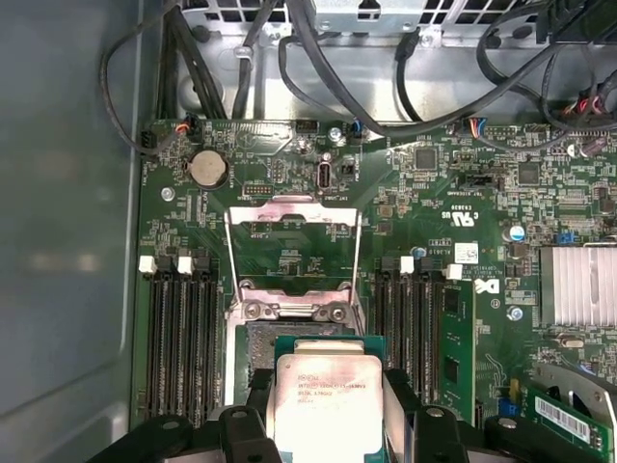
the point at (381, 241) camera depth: 213mm
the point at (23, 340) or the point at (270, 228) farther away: the point at (270, 228)
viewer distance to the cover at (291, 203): 215mm
